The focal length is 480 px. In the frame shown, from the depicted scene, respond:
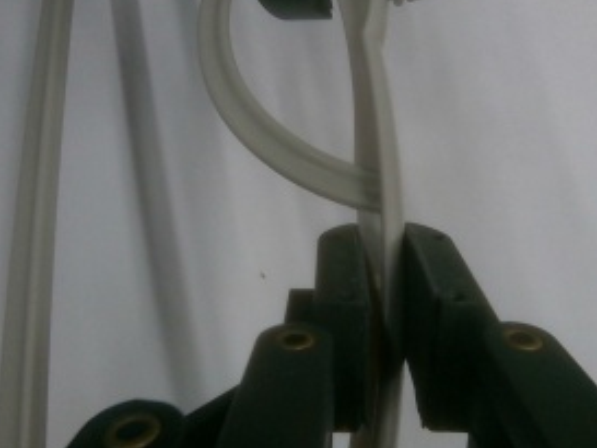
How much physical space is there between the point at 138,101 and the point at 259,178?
0.197 ft

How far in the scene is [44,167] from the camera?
7.40 inches

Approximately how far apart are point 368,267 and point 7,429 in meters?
0.145

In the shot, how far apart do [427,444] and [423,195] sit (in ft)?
0.379

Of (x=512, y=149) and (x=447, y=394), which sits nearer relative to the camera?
(x=447, y=394)

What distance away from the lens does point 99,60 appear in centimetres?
21.0

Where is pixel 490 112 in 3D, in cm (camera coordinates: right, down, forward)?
(10.8, -6.3, 26.0)

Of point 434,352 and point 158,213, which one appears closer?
point 434,352

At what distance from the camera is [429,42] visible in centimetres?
26.1

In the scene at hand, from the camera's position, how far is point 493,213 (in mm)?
243

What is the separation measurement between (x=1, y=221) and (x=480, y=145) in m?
0.223

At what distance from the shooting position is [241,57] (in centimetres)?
22.8

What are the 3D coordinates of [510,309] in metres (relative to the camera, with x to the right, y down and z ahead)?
(0.107, 0.043, 0.231)

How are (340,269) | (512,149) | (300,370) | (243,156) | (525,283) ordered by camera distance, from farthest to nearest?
(512,149)
(525,283)
(243,156)
(340,269)
(300,370)

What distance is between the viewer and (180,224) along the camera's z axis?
20.0cm

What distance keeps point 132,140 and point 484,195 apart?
6.80 inches

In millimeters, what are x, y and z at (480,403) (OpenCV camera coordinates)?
(27, 27, 69)

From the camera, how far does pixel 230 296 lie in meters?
0.198

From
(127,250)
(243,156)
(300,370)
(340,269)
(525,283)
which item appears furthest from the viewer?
(525,283)

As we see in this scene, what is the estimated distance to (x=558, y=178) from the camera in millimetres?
261

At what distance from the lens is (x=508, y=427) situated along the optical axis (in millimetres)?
56

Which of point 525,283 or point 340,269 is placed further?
point 525,283

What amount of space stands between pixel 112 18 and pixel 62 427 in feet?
0.549
